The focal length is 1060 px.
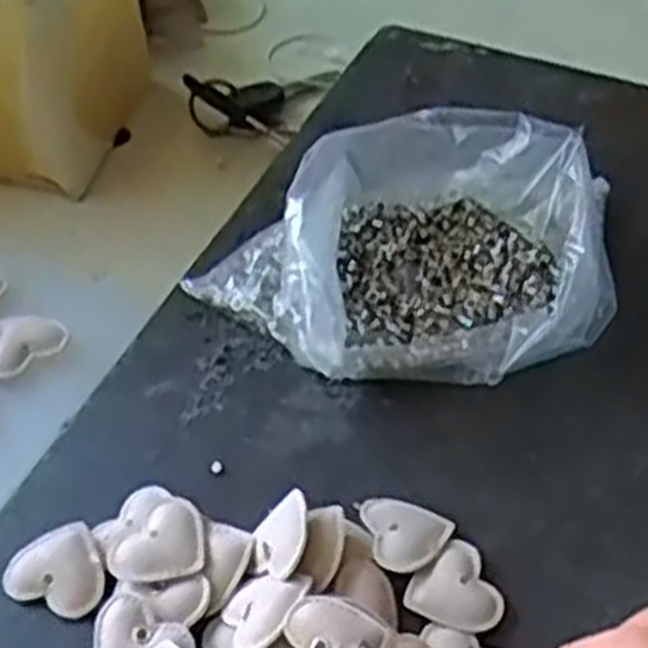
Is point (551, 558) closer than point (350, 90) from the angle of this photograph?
Yes

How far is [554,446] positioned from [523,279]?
7.3cm

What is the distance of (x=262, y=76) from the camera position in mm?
582

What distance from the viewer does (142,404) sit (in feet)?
1.333

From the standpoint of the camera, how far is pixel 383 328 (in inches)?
16.32

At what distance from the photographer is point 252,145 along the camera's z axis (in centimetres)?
54.1

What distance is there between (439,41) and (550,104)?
78 millimetres

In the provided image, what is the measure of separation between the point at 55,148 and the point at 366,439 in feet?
0.728

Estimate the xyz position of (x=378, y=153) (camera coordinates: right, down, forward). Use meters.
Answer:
(0.022, -0.068, 0.425)

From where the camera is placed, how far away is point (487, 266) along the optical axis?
1.393 ft

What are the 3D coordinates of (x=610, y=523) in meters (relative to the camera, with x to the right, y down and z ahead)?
(0.099, 0.069, 0.357)

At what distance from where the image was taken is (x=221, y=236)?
1.571 ft

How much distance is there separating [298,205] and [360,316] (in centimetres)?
5.2

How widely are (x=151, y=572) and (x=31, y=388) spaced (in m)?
0.108

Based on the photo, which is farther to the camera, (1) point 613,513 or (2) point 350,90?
(2) point 350,90

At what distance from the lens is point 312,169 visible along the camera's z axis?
0.413 meters

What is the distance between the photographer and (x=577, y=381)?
1.322 feet

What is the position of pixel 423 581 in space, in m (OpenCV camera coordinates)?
(0.033, 0.084, 0.340)

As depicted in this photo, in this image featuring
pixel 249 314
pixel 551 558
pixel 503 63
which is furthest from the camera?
pixel 503 63

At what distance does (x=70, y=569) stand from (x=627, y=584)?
0.184 metres

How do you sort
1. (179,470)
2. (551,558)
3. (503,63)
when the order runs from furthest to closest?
(503,63)
(179,470)
(551,558)

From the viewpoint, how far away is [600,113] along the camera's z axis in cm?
49.0
